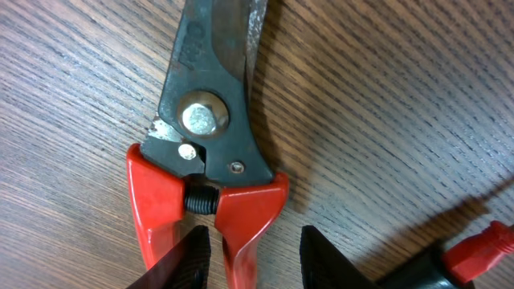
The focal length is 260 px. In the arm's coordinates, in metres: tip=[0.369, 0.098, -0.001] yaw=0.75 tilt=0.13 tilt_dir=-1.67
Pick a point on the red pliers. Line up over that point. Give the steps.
Red pliers: at (198, 171)
Where the gripper would land: (254, 237)
Gap right in the image ~ -0.016 m
Gap up in the image ~ 0.033 m
Image right, in the arm's axes = (cos(yaw), sin(yaw)) = (cos(0.75), sin(0.75)) = (0.732, 0.682)
Image up, in the arm's axes = (-sin(yaw), cos(yaw)) = (-0.682, 0.732)
Move = gap right * image right + gap up * image up = -0.016 * (0.732, 0.682) + 0.033 * (-0.682, 0.732) = (-0.034, 0.013) m
Target = tip + move = (0.369, 0.098) + (-0.034, 0.013) = (0.335, 0.111) m
Distance to move = sqrt((-0.034)**2 + 0.013**2) = 0.036 m
Lined up before moving (within 0.02 m)? 0.036 >= 0.02, so no
